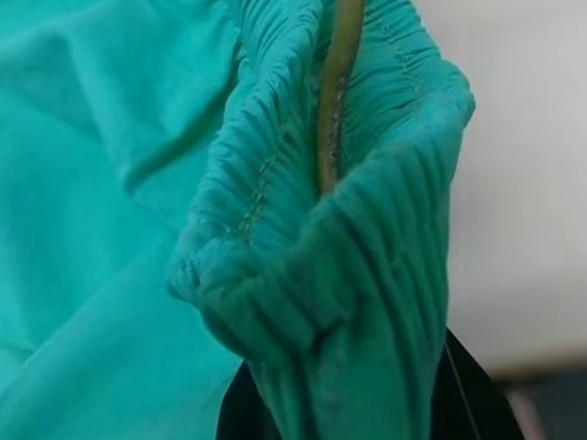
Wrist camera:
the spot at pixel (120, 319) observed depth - 4.9 inches
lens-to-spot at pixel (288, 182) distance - 3.0 inches
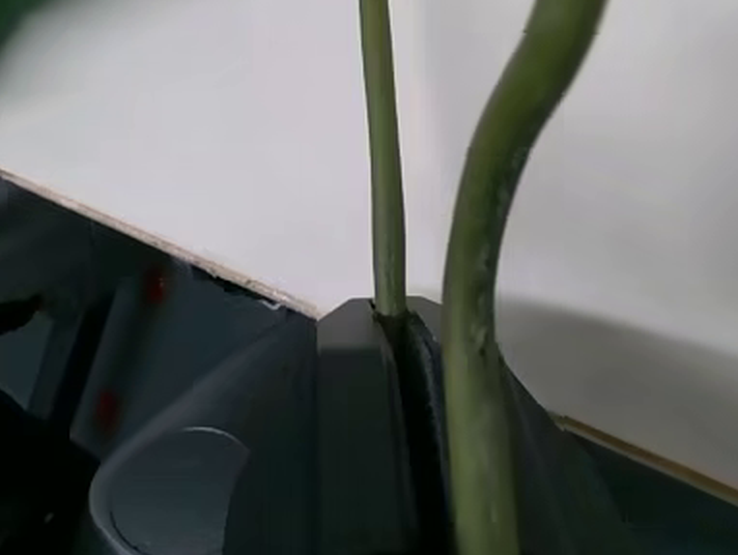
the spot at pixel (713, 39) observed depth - 4.1 inches
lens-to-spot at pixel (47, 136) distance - 6.4 inches
